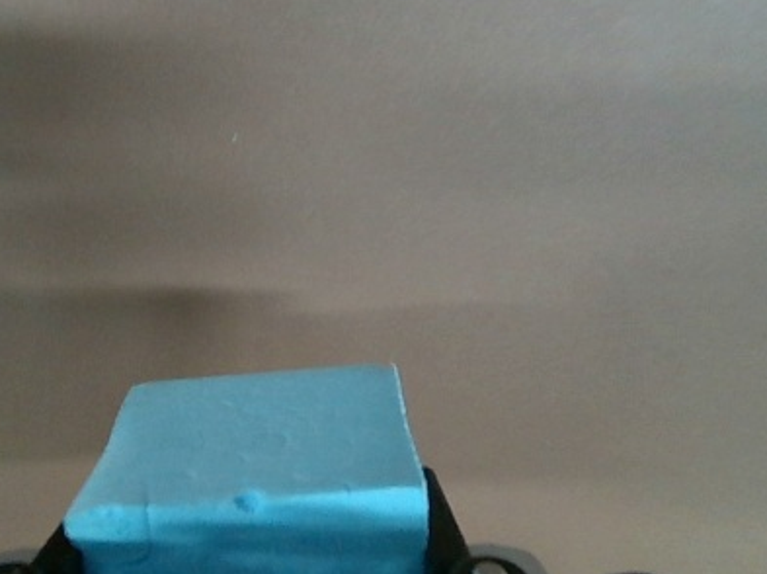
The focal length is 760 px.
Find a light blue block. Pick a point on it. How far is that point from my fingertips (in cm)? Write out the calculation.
Where the fingertips would meet: at (267, 496), depth ≈ 16.4 cm
Light blue block: at (248, 520), depth ≈ 11.5 cm
Ahead = object depth - fingertip depth = 11.5 - 16.4 = -4.9 cm
Right of the fingertips ≈ 0.0 cm
Down from the fingertips ≈ -1.4 cm
Total distance = √(ahead² + right² + down²) = √((-4.9)² + 0.0² + (-1.4)²) = 5.1 cm
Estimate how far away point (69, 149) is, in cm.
22.7
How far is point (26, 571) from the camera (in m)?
0.114
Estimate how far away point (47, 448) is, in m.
0.259
